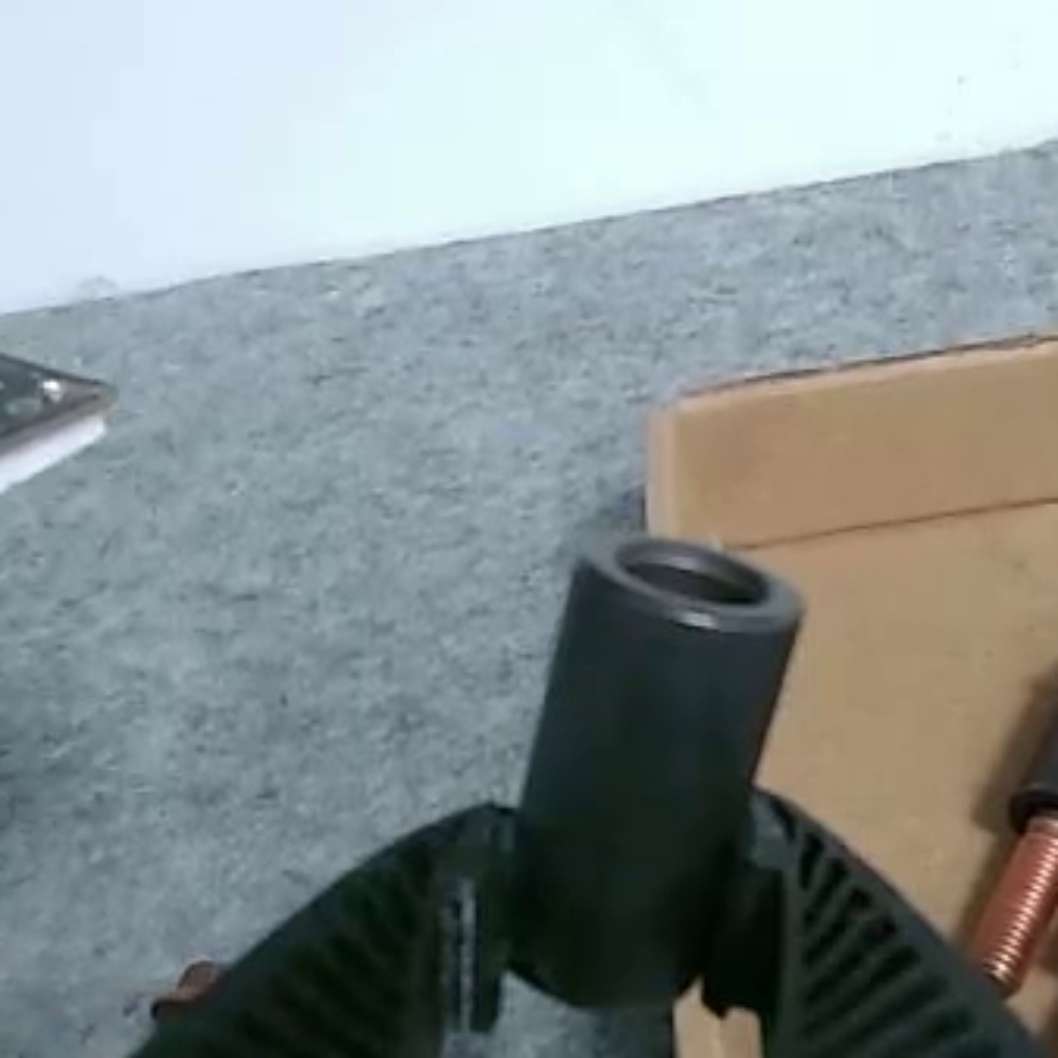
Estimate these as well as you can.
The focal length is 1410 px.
I need the width of the sleeve near (x=649, y=755). Use centimetres.
Answer:
around 1.9 centimeters
Please identify which of the sleeve near (x=649, y=755) and the box near (x=1022, y=430) is nearest the camera.
Answer:
the sleeve
Roughly how long would you say the sleeve near (x=649, y=755) is? Use centimetres.
Answer:
around 4.1 centimeters
